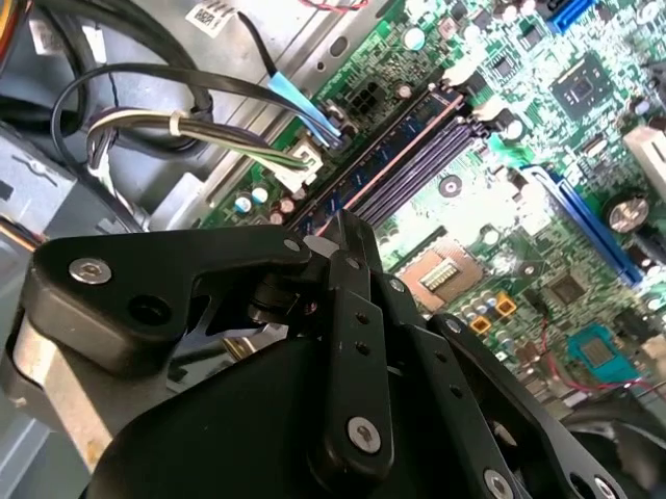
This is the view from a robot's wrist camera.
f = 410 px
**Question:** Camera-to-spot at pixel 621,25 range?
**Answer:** 18 centimeters

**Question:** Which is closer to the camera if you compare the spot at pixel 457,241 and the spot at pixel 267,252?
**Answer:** The spot at pixel 267,252

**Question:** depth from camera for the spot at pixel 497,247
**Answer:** 23 centimeters

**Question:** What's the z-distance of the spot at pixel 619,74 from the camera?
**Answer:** 19 centimeters

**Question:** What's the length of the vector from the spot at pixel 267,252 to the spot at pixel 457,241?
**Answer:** 15 centimeters

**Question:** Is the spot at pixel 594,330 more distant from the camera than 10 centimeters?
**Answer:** Yes

